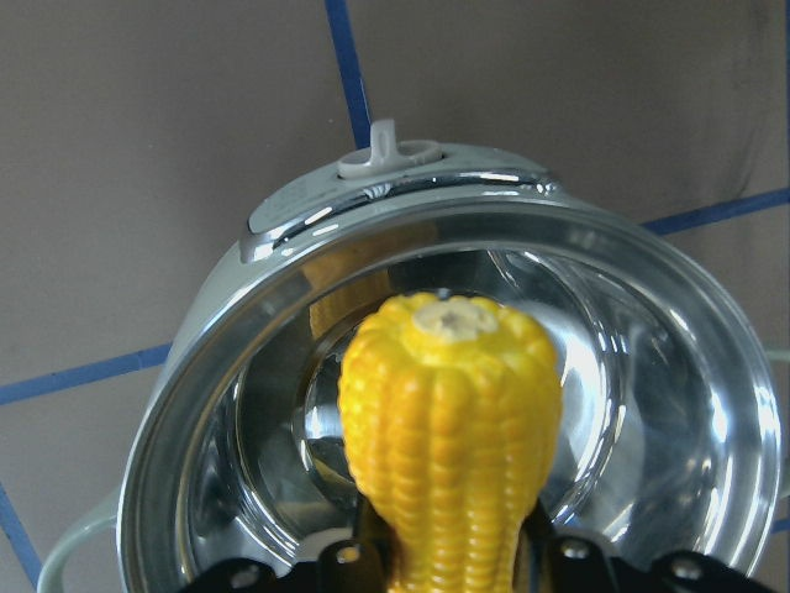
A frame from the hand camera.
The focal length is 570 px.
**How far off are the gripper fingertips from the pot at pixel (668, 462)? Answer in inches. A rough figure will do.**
5

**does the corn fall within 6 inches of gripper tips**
yes

